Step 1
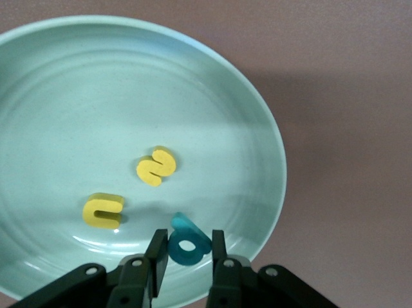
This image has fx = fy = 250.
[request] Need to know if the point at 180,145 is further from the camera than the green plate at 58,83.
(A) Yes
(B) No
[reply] A
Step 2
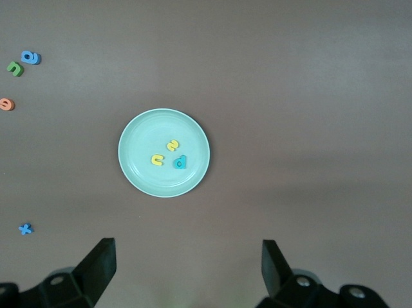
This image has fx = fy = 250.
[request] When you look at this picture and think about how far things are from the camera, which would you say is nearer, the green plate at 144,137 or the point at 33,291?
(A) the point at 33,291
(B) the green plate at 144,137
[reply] A
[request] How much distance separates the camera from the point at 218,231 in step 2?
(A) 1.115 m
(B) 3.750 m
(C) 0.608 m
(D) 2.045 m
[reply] C
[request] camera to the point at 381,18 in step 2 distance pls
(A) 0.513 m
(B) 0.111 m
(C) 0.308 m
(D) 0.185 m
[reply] A
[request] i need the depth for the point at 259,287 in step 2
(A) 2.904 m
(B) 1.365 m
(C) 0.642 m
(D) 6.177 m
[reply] C
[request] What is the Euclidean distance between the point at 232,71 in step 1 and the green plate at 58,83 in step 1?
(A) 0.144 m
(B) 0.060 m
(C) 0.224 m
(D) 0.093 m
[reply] D
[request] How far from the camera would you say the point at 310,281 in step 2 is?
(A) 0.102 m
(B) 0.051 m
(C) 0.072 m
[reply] A
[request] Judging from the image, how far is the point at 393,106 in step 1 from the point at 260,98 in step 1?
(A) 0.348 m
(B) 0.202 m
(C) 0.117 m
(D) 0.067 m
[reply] C
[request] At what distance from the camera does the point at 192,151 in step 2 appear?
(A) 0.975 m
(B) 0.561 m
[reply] B
